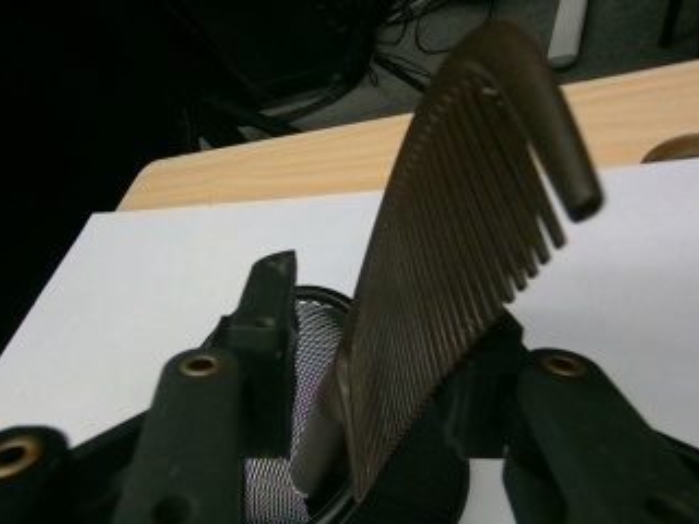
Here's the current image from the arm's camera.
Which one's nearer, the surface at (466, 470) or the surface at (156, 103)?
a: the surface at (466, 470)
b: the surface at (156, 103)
a
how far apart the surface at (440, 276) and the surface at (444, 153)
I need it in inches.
0.7 inches
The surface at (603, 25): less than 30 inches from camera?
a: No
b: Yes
a
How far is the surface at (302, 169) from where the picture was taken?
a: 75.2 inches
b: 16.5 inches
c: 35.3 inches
b
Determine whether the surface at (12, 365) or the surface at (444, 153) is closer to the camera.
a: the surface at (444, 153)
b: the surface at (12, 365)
a
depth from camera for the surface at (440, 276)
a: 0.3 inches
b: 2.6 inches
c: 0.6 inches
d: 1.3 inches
b
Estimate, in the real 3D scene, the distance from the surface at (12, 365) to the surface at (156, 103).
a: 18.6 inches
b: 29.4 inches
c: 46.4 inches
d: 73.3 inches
c
